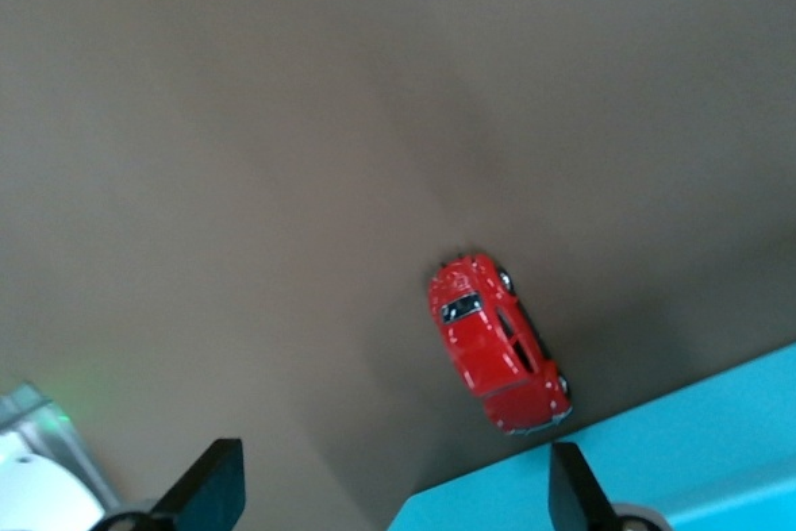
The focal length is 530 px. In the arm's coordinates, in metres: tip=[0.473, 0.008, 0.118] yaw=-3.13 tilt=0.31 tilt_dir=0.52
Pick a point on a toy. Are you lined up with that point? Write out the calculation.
Toy: at (496, 361)
Where the gripper would land: (466, 333)
Offset right in the image ≈ 0.016 m
Offset up in the image ≈ -0.013 m
Image right, in the arm's axes = (cos(yaw), sin(yaw)) = (cos(-3.13), sin(-3.13)) = (-1.000, -0.012)
Image up, in the arm's axes = (-sin(yaw), cos(yaw)) = (0.012, -1.000)
Move = offset right * image right + offset up * image up = 0.016 * (-1.000, -0.012) + (-0.013) * (0.012, -1.000) = (-0.016, 0.013) m
Target = tip + move = (0.473, 0.008) + (-0.016, 0.013) = (0.457, 0.021) m
Length of the move = sqrt((-0.016)^2 + 0.013^2) = 0.021 m
Lined up (within 0.02 m)? 0.021 >= 0.02, so no
